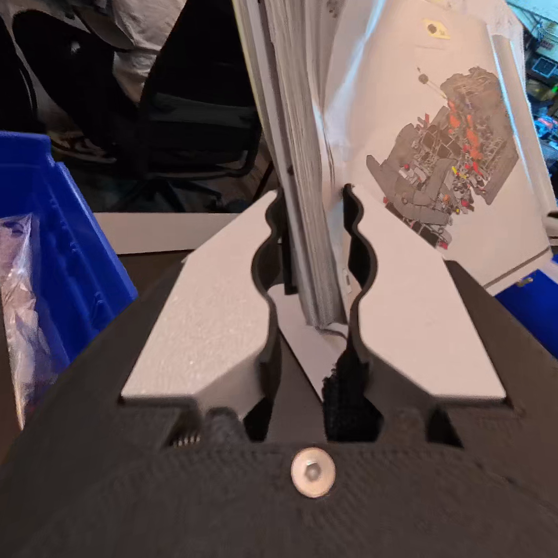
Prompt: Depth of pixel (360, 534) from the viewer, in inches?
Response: 1.9 in.

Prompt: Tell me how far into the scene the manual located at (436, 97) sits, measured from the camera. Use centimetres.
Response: 20.2 cm.

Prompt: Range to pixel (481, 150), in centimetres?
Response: 22.5 cm.

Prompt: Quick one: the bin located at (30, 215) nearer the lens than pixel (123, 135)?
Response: Yes.

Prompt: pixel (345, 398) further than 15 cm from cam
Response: Yes.

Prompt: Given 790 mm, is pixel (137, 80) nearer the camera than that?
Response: No.

